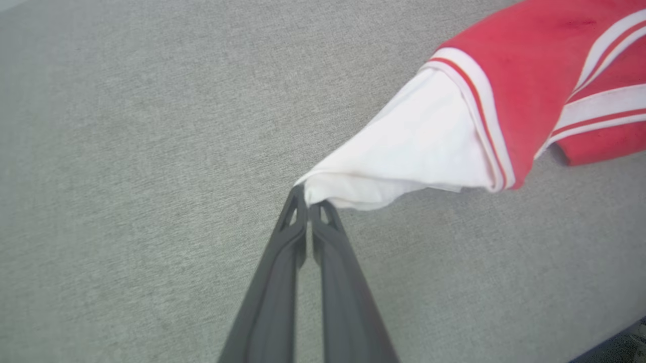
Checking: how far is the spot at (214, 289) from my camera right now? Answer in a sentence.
From where the picture was taken, the spot at (214, 289) is about 14.9 cm away.

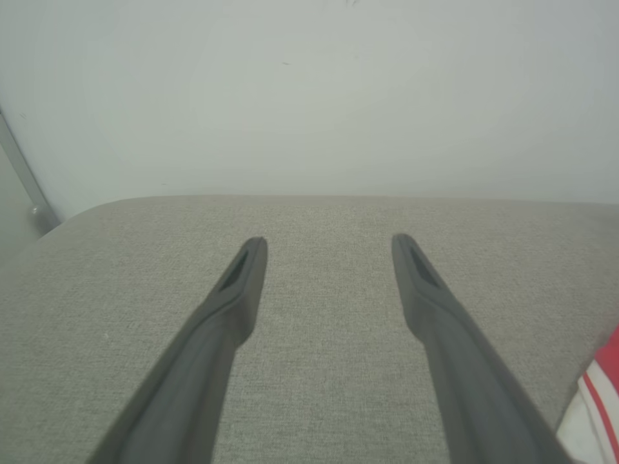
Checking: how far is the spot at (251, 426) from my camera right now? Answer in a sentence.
From where the picture was taken, the spot at (251, 426) is about 19.8 cm away.

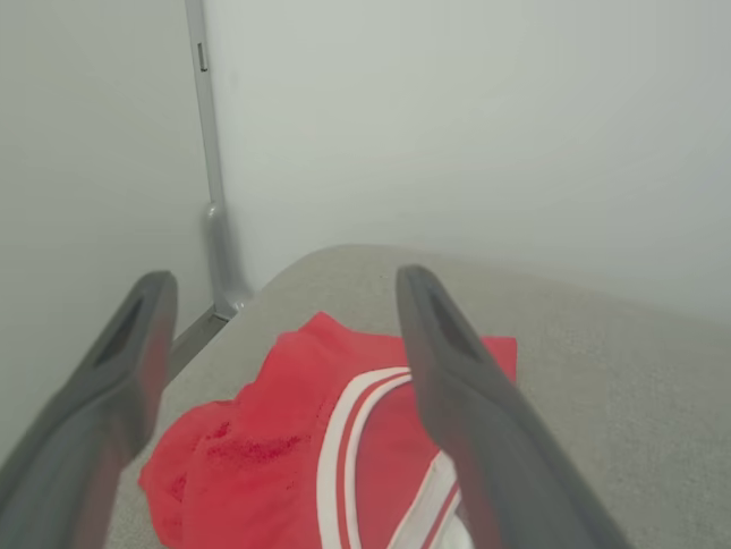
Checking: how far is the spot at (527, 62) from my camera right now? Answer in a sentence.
From where the picture was taken, the spot at (527, 62) is about 56.2 cm away.

